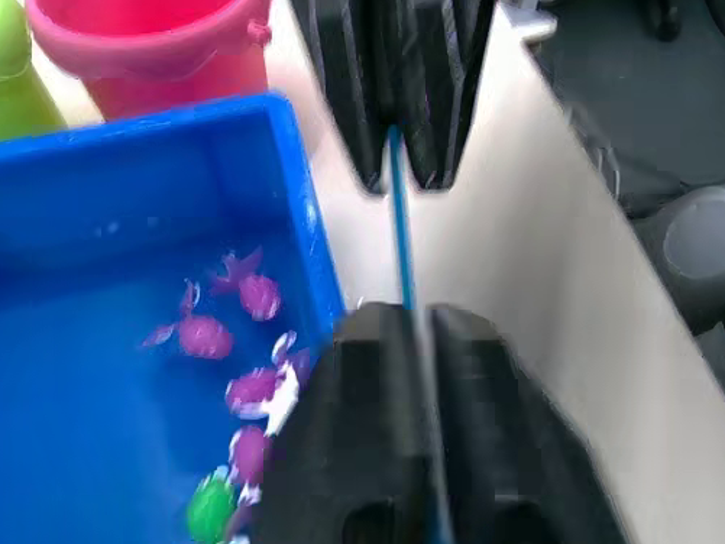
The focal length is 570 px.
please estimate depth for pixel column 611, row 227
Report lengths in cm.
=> about 29.9 cm
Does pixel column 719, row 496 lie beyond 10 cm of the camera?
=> yes
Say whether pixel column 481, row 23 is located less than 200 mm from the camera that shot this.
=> yes
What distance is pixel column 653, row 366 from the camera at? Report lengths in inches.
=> about 9.9 in
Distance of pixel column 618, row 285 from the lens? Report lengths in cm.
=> about 27.8 cm
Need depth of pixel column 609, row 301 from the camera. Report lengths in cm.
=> about 27.3 cm
